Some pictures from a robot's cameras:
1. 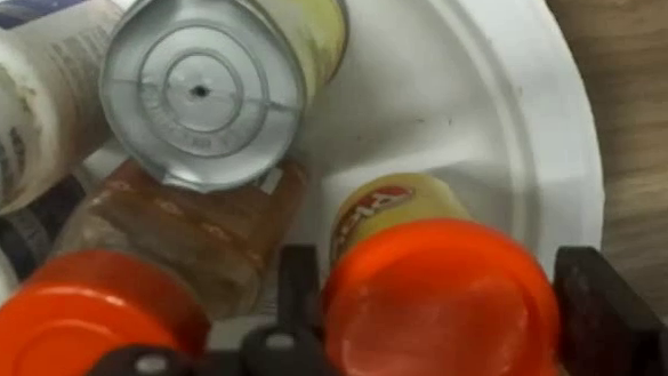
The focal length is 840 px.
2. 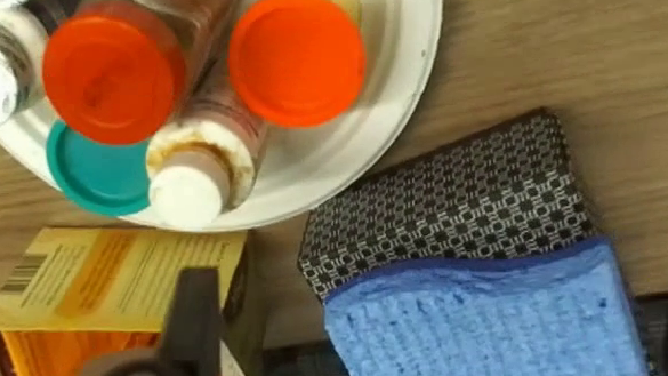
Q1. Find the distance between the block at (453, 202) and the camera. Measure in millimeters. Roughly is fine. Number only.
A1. 325

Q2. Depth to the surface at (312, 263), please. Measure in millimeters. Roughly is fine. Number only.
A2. 344

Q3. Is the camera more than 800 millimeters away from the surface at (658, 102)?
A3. no

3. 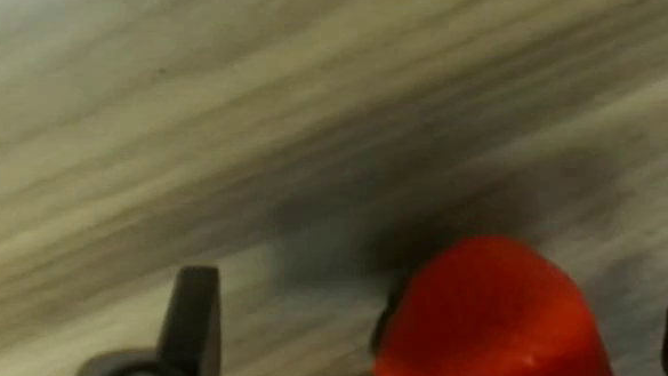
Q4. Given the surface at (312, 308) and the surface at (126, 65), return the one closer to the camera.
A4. surface at (126, 65)

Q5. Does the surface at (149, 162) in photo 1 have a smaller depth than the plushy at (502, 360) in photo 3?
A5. no

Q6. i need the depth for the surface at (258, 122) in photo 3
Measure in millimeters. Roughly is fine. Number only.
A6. 170

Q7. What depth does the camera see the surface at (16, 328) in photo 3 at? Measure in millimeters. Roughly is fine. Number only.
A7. 190

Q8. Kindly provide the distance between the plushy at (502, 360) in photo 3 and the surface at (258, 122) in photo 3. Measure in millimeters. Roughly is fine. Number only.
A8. 66

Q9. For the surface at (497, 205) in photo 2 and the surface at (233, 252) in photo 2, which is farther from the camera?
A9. surface at (233, 252) in photo 2

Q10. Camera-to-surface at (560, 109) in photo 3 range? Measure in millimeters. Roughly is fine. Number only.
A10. 170

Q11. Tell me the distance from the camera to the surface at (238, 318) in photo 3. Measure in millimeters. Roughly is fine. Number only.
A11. 190

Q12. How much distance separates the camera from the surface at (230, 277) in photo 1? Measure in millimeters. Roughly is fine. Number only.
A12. 172

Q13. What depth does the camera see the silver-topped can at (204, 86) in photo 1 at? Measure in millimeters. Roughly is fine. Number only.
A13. 173

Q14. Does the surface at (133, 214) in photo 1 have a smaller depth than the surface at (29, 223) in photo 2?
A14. yes

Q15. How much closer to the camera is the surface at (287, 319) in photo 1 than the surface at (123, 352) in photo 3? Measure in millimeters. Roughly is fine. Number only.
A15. 58

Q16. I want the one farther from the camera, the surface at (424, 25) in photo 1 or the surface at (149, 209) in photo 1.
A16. surface at (424, 25) in photo 1

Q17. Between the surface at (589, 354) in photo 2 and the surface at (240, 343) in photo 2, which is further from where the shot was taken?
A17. surface at (240, 343) in photo 2

